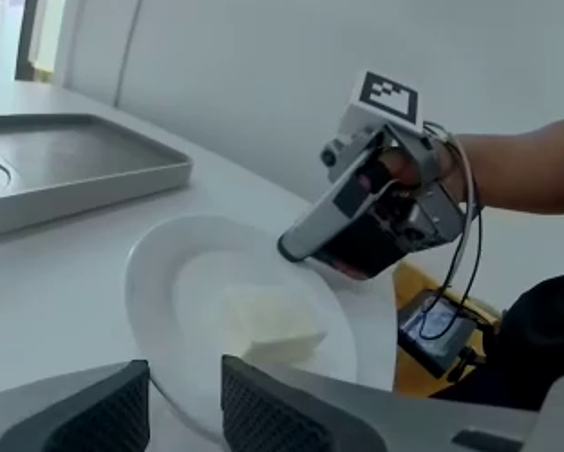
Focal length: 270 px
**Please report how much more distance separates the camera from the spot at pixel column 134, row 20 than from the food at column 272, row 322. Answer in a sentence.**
It's 0.470 metres farther away.

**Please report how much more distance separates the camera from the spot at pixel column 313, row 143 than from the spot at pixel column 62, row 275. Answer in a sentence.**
It's 0.505 metres farther away.

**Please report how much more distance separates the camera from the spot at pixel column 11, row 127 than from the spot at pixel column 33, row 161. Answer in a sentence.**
It's 0.036 metres farther away.

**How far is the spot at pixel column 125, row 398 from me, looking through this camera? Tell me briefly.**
Close to 0.073 metres.

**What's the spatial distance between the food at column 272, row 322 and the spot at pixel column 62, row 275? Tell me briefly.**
Somewhere around 0.125 metres.

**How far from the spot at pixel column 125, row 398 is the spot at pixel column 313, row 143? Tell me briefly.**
~0.617 metres

